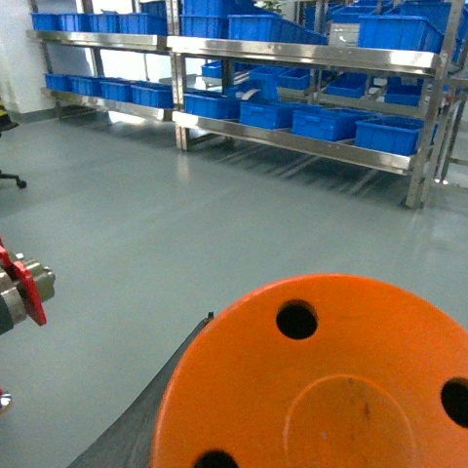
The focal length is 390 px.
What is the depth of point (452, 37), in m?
2.02
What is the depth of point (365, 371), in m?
0.08
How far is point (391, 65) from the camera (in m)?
2.13
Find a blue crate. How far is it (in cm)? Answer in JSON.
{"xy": [396, 136], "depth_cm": 230.6}
